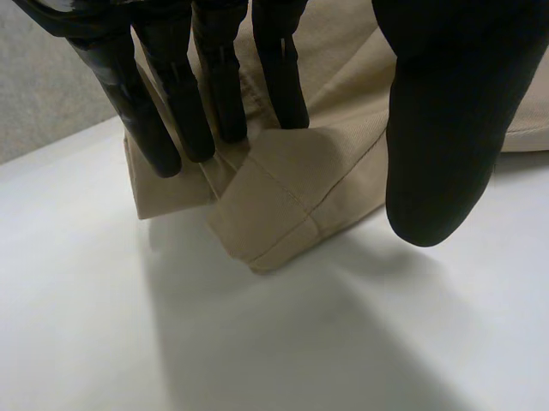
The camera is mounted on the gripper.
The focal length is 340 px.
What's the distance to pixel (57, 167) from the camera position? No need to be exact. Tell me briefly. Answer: The camera sees pixel (57, 167) at a depth of 463 millimetres.
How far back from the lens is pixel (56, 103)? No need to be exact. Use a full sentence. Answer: Seen from the camera, pixel (56, 103) lies at a depth of 523 millimetres.
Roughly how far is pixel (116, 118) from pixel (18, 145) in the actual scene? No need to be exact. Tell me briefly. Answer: The distance from pixel (116, 118) to pixel (18, 145) is 152 millimetres.
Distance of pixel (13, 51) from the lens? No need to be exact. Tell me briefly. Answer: The picture puts pixel (13, 51) at a depth of 479 millimetres.
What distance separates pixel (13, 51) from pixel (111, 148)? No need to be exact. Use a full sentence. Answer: The real-world distance between pixel (13, 51) and pixel (111, 148) is approximately 203 millimetres.
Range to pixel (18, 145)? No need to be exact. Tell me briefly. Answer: The scene depth at pixel (18, 145) is 523 millimetres.
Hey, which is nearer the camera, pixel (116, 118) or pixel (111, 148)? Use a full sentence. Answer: Looking at pixel (116, 118) and pixel (111, 148), what sits nearer the lens is pixel (111, 148).
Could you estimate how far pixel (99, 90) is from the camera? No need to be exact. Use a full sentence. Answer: From the viewpoint of this photo, pixel (99, 90) is 540 millimetres away.
